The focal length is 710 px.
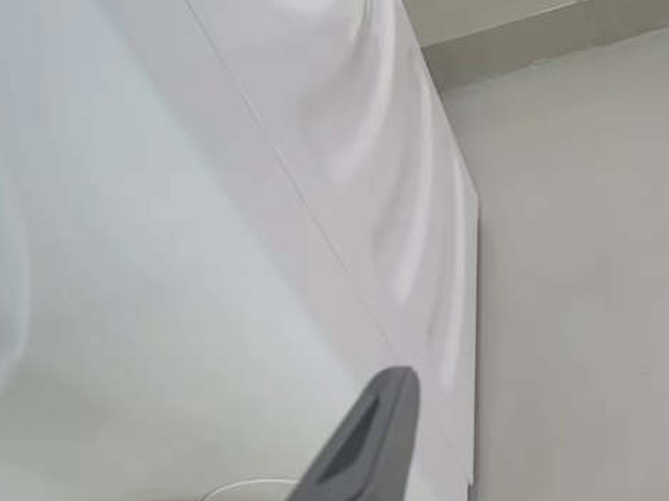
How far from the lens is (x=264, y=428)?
430 mm

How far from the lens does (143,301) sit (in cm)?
37.8

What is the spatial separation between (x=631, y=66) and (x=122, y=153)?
32.71 inches

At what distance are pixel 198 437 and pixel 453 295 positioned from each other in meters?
0.264

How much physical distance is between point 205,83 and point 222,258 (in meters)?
0.076

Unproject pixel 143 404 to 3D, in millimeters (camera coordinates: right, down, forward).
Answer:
(-103, 87, 428)

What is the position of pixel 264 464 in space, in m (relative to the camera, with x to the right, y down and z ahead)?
(-0.044, 0.133, 0.453)

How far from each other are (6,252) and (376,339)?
0.185 m

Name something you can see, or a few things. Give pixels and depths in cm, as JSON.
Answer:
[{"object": "big white box-shaped washing machine", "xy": [194, 120], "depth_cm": 32.1}]

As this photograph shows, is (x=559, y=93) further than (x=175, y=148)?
Yes

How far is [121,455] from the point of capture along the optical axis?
1.518 ft

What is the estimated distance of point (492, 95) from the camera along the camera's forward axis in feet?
3.484

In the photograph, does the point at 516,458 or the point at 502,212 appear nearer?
the point at 516,458

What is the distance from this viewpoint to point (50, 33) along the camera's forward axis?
0.983ft

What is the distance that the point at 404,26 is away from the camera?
693mm

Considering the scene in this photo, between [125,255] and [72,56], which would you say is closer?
[72,56]

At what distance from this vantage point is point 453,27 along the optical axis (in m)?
1.128

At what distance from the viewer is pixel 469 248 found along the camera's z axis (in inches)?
28.71
